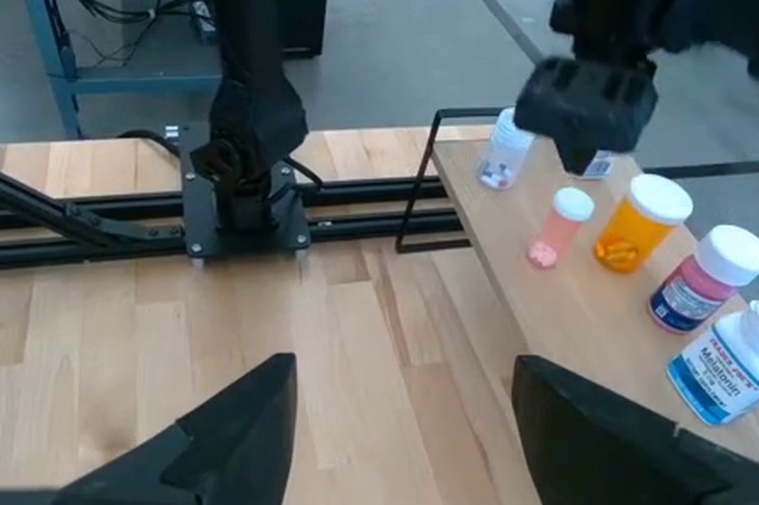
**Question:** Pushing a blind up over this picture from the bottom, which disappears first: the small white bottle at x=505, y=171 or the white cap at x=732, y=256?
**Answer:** The white cap.

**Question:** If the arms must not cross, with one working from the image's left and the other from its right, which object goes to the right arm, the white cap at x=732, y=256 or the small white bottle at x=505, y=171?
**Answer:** The white cap.

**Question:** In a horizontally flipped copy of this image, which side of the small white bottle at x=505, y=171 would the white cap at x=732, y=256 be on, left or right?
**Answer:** Left.

